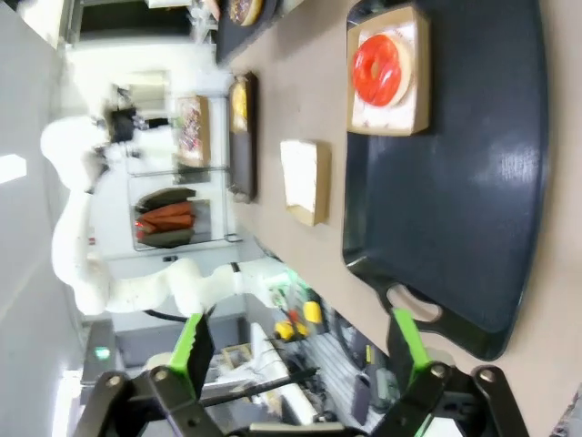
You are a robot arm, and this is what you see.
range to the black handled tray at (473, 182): 291 mm.
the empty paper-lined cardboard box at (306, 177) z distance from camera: 602 mm.
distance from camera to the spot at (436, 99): 316 mm.
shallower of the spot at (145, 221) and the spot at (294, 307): The spot at (294, 307).
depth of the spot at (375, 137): 424 mm.
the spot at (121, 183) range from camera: 3715 mm.
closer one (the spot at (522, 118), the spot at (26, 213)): The spot at (522, 118).
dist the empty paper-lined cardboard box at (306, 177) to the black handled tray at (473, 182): 350 mm.
